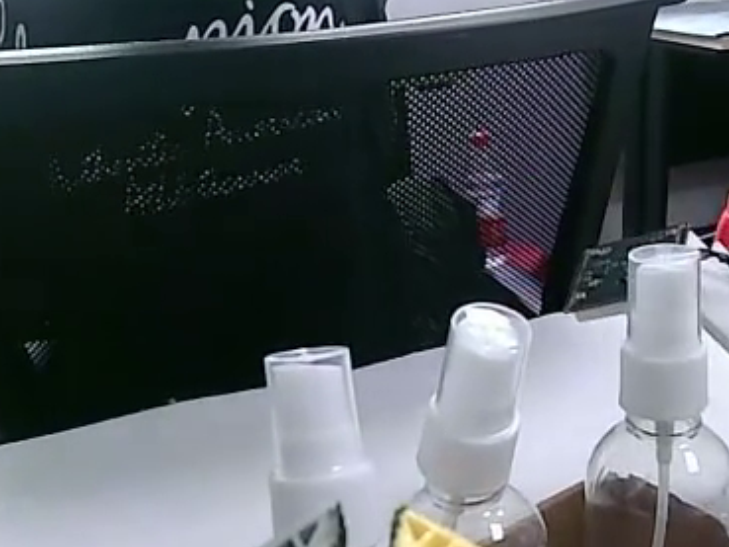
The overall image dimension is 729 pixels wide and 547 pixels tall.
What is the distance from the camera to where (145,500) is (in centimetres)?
43.0

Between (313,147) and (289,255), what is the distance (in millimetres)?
82

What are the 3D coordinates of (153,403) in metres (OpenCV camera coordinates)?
(-0.150, 0.093, 0.638)

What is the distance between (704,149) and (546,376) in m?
1.957

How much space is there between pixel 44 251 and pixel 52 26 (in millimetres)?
293

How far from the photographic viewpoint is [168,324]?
23.96 inches

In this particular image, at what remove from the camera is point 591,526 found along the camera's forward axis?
264 mm

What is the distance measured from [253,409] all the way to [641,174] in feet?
6.164

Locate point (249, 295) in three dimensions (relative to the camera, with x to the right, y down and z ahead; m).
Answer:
(-0.077, 0.015, 0.607)

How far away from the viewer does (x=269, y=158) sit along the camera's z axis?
0.545 m

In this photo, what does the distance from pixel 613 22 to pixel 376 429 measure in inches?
10.77

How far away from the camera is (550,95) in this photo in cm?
56.2

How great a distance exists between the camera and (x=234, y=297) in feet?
1.987

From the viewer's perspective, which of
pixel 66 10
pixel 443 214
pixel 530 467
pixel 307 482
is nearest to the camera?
pixel 307 482

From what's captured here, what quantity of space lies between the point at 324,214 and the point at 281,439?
1.316 feet

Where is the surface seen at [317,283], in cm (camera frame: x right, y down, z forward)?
(-3.2, 0.7, 61.1)

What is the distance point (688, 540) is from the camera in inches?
10.03

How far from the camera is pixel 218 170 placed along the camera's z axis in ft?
1.785

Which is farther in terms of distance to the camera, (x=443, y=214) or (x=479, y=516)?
(x=443, y=214)

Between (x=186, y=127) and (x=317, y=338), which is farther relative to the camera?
(x=317, y=338)

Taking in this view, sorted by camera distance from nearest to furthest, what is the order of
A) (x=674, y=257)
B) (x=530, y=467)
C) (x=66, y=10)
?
(x=674, y=257), (x=530, y=467), (x=66, y=10)

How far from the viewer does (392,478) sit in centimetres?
41.9

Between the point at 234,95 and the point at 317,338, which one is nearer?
the point at 234,95
